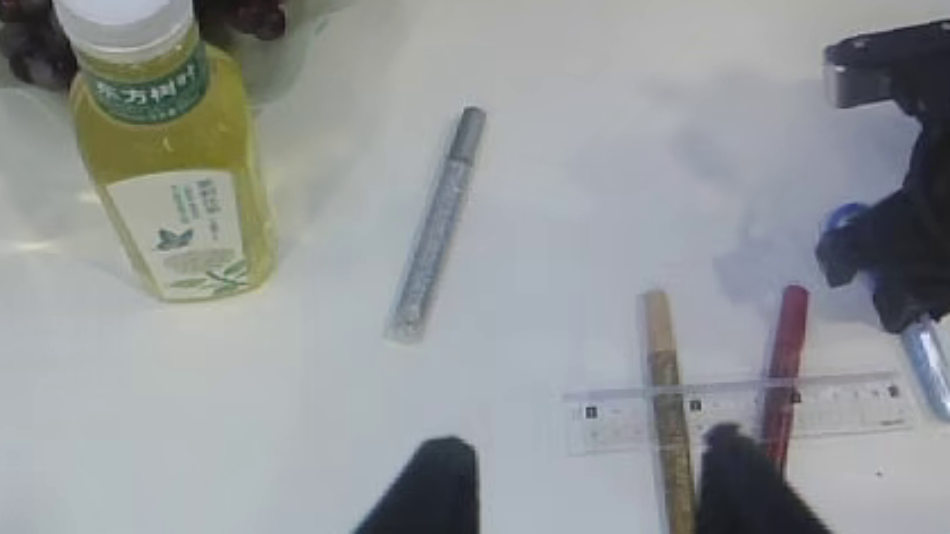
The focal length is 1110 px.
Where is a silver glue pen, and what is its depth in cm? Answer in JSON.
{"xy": [424, 270], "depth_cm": 53.0}
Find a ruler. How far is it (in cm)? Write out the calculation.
Position in the image: (862, 403)
Opposite edges: (567, 424), (912, 400)
Span in the image = sqrt((912 - 567)**2 + (424 - 400)**2) = 346 px
Physical span ~ 17.3 cm
Distance from the camera = focal length * physical span / span in the image = 1110 * 17.3 / 346 = 55.5 cm
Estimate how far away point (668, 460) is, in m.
0.51
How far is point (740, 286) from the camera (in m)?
0.56
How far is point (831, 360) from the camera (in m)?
0.55
